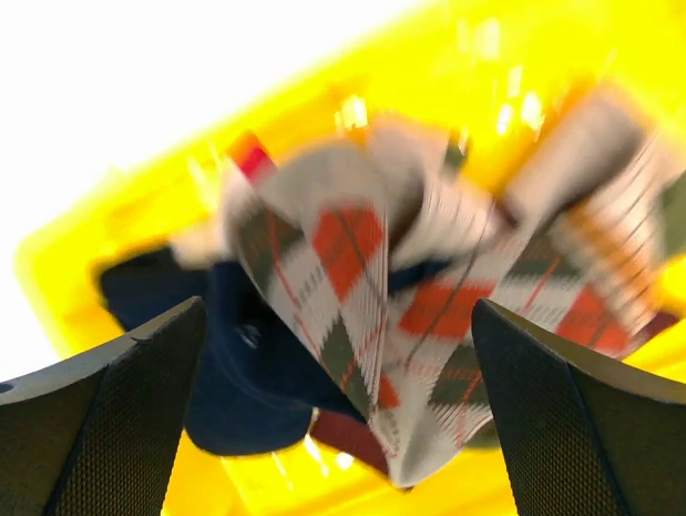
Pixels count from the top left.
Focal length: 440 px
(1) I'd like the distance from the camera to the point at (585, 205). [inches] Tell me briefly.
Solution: Roughly 8.1 inches from the viewpoint.
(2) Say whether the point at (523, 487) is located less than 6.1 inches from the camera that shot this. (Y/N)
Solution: Y
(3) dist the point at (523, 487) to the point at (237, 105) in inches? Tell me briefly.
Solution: Straight line: 9.3 inches.
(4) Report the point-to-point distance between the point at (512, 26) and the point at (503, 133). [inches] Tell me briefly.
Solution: Around 2.2 inches, point to point.
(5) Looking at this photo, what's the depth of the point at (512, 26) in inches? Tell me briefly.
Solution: Estimated at 9.1 inches.
